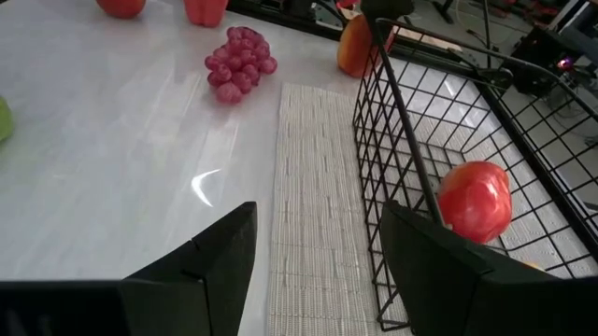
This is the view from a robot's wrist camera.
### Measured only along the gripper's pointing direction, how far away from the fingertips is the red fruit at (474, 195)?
The red fruit at (474, 195) is 0.145 metres ahead.

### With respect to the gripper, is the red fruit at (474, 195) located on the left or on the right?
Right!

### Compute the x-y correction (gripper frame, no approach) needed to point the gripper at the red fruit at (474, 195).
Shift 0.145 metres right and 0.060 metres down.

